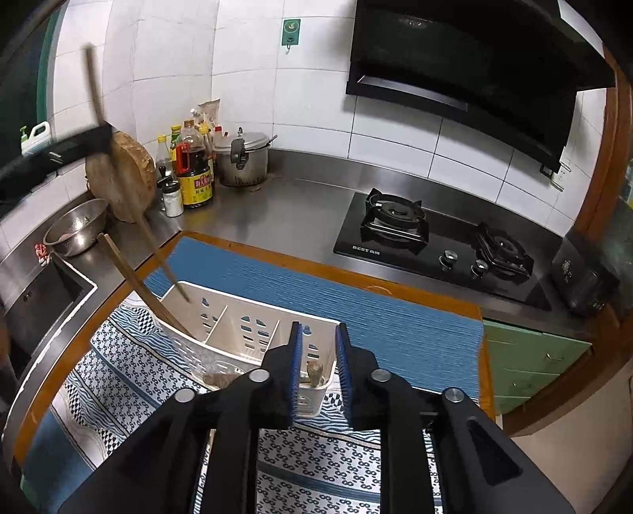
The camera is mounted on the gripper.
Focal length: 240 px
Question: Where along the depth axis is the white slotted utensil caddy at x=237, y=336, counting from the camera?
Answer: around 11.2 in

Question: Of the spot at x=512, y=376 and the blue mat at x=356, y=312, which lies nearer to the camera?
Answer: the blue mat at x=356, y=312

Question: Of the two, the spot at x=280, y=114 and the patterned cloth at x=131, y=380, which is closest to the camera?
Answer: the patterned cloth at x=131, y=380

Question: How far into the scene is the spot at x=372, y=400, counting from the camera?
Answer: around 2.8 in

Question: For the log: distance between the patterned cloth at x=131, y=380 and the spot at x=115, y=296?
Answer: around 9.0 in

